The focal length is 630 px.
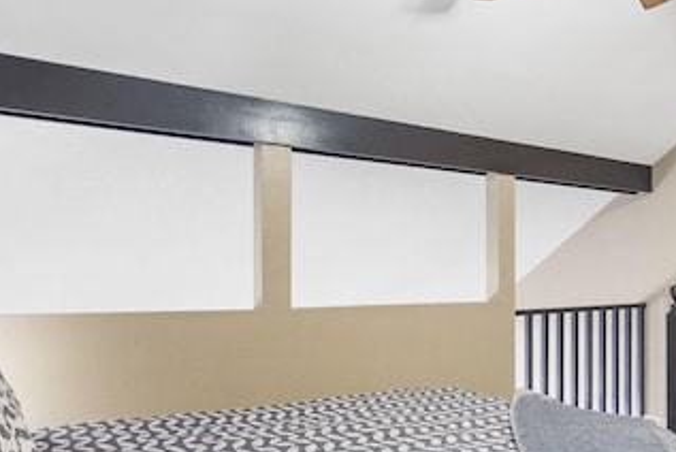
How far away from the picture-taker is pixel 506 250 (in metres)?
3.80

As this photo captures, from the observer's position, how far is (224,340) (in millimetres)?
3070

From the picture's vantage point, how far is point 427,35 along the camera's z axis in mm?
3155

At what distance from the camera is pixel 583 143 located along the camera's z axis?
13.4 ft

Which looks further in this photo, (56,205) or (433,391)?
(56,205)

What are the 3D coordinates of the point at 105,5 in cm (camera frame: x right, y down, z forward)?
(-86, -83, 274)

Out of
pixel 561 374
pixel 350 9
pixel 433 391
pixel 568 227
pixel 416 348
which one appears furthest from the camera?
pixel 568 227

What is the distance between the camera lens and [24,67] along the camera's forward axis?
2.86 metres

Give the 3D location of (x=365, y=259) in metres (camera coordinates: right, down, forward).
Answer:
(0.23, 0.26, 4.87)

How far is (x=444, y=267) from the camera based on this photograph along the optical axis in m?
5.14

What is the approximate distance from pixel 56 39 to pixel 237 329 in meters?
1.39

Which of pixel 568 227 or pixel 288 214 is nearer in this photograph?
pixel 288 214

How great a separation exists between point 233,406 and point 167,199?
1.47 meters

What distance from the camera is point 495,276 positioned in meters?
3.79

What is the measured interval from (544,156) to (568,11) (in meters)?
1.10

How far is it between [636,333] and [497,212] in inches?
64.0

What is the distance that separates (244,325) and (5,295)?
1665 mm

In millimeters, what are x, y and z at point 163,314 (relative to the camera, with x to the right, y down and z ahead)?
(-749, 404, 2981)

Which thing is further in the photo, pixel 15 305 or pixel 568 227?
pixel 568 227

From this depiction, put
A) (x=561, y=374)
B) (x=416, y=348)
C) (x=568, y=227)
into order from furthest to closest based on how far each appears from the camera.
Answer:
(x=568, y=227)
(x=561, y=374)
(x=416, y=348)

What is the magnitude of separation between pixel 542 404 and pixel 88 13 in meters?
2.26

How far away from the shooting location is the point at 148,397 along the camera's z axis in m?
2.92

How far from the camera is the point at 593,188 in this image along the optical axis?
435cm
